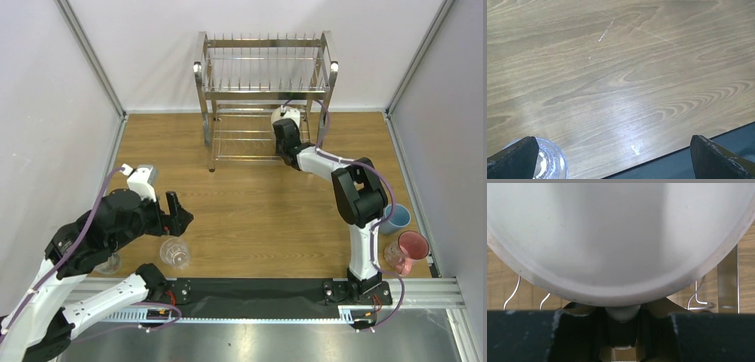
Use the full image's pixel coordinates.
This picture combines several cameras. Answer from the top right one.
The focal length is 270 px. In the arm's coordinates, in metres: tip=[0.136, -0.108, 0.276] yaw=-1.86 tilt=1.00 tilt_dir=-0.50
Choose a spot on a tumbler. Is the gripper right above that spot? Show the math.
Tumbler: at (546, 170)
Spot straight below the gripper: (559, 135)
Gap right in the image ≈ -0.019 m
Gap up in the image ≈ -0.049 m
Image right, in the arm's axes = (cos(yaw), sin(yaw)) = (cos(-1.86), sin(-1.86)) = (-0.285, -0.958)
Image up, in the arm's axes = (-sin(yaw), cos(yaw)) = (0.958, -0.285)
Move = gap right * image right + gap up * image up = -0.019 * (-0.285, -0.958) + (-0.049) * (0.958, -0.285) = (-0.042, 0.032) m
New position = tip + move = (0.136, -0.108) + (-0.042, 0.032) = (0.094, -0.076) m
Length of the move = sqrt((-0.042)^2 + 0.032^2) = 0.053 m
Lined up (within 0.02 m)? 0.053 >= 0.02, so no
